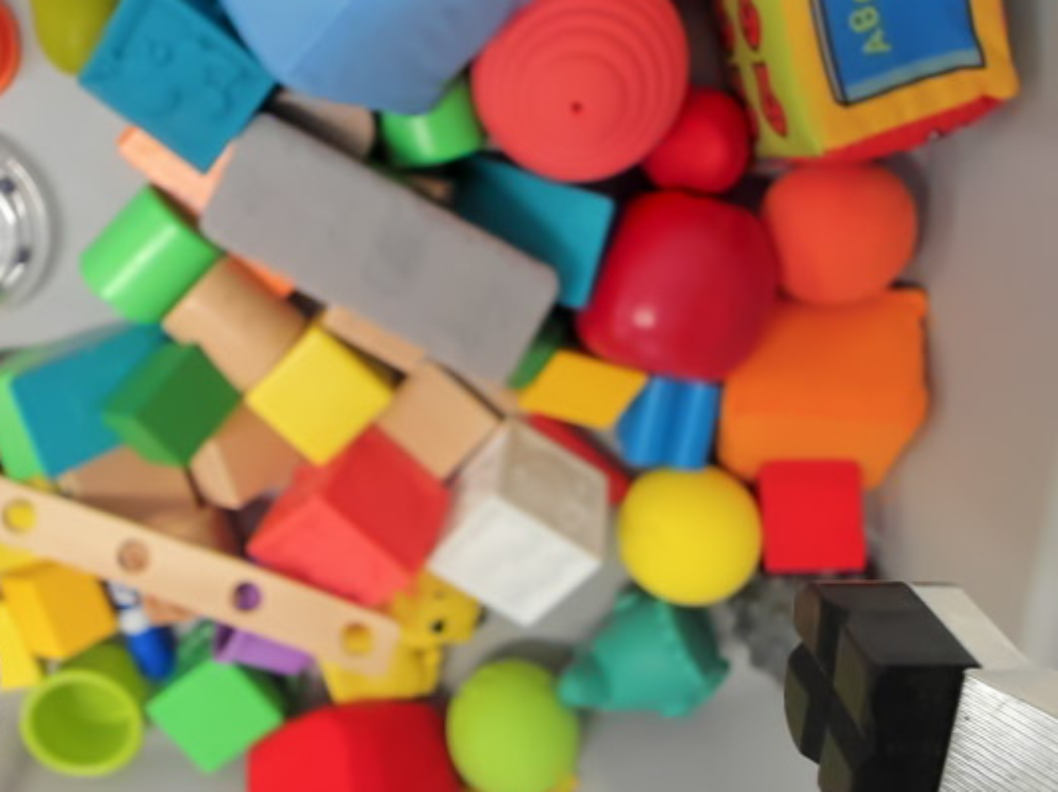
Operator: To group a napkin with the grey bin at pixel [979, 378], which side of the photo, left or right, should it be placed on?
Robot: Right.
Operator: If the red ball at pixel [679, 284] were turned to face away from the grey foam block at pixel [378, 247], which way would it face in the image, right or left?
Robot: Right.
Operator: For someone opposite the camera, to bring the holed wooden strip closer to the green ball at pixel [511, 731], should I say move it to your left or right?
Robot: Left.
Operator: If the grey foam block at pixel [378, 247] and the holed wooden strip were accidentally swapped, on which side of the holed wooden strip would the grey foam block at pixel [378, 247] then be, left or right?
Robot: Left.
